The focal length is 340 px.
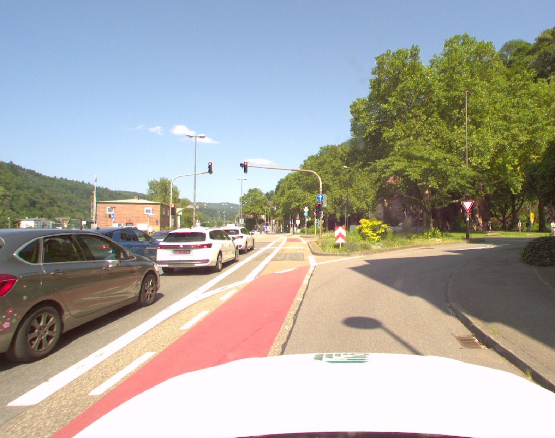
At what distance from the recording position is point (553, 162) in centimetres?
1137

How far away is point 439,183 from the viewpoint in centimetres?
2024

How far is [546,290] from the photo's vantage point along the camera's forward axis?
6.07 metres

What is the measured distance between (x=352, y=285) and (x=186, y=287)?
4228 millimetres

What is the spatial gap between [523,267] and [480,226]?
50.7m

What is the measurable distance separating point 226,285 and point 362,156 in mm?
32220

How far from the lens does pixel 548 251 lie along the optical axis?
8823mm

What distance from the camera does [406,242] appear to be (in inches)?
734

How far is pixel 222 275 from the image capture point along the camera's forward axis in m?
10.8

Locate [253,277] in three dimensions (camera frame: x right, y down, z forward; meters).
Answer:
(-0.61, 1.70, 10.29)

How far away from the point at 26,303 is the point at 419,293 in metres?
6.40

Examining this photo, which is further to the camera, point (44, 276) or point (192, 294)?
point (192, 294)

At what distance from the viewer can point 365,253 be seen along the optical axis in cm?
1590

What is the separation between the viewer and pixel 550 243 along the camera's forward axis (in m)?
8.88

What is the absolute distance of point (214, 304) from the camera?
694cm

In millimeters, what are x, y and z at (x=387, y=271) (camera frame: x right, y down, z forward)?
(3488, 1616, 10274)

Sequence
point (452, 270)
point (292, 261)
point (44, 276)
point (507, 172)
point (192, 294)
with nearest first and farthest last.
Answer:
1. point (44, 276)
2. point (192, 294)
3. point (452, 270)
4. point (292, 261)
5. point (507, 172)

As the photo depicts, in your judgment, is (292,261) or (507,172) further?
(507,172)

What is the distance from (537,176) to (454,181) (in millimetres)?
10816

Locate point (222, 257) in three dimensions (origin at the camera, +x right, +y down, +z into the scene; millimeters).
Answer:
(-1783, 1322, 12325)

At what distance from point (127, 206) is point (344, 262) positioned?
66.4 m

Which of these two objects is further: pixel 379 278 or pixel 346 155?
pixel 346 155

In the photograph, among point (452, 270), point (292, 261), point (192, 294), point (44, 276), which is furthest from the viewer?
point (292, 261)
